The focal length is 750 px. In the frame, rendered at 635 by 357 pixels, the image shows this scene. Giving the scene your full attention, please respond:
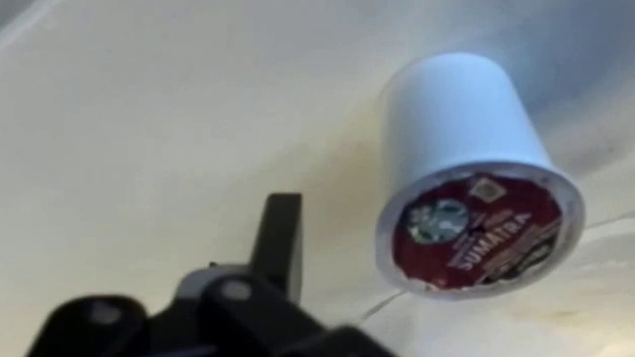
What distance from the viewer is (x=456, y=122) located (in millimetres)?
168

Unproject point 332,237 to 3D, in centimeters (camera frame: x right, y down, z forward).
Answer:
(0.5, 1.9, 24.3)

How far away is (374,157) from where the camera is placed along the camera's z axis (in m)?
0.218

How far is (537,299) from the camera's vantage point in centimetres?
26.7

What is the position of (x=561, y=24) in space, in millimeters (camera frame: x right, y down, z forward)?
(62, -39, 186)

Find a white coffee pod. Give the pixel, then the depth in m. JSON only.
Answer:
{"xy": [457, 113], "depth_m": 0.171}

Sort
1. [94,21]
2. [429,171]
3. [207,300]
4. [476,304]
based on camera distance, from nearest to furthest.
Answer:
[207,300]
[429,171]
[94,21]
[476,304]

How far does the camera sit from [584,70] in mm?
197

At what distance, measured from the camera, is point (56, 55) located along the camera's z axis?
0.188 metres

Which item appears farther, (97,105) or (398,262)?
(97,105)

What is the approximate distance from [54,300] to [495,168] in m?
0.169

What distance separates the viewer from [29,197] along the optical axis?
8.83 inches

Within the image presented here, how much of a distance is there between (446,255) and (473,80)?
4.4cm

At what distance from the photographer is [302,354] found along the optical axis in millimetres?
95

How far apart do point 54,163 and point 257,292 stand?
0.118 m

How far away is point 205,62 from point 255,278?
8.5 cm

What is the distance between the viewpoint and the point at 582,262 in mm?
253

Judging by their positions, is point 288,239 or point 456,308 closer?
point 288,239
